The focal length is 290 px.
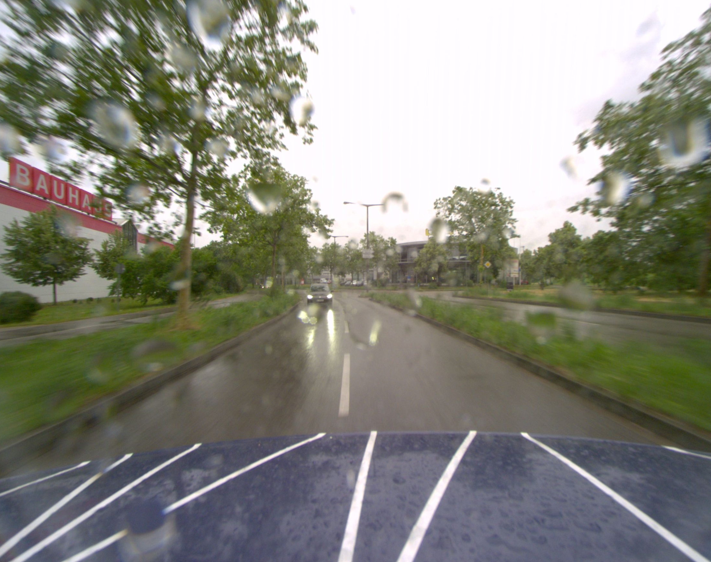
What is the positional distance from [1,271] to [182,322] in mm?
24962

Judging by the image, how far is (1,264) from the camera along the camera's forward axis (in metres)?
23.3

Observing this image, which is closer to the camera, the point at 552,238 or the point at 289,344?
the point at 289,344

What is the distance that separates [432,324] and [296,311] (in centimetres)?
1057

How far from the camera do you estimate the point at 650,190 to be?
12.0 m

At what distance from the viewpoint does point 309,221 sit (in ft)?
78.8

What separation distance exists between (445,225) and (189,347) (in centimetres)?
2295

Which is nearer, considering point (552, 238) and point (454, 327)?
point (454, 327)

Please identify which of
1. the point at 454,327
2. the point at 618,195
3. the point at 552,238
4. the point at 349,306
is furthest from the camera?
the point at 552,238

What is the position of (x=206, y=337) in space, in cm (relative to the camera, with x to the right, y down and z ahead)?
(-396, 153, 817)

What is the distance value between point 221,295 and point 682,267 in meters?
41.1

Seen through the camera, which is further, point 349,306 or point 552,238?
point 552,238

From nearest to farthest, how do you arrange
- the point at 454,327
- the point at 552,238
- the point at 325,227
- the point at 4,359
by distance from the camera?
the point at 4,359 < the point at 454,327 < the point at 325,227 < the point at 552,238

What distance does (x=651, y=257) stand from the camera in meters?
19.4

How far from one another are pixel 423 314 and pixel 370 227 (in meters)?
19.7

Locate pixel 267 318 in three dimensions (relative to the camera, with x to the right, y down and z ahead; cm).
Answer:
(-368, 159, 1275)

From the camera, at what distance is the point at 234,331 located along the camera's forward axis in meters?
8.97

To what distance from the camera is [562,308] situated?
46.5ft

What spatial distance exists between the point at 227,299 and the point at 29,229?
45.6 ft

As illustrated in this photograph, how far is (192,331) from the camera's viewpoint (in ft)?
30.7

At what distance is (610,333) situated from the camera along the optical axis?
26.7 feet

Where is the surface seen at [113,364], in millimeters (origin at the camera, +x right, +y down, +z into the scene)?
(-3957, 1377, 5094)

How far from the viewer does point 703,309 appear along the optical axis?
9.04m
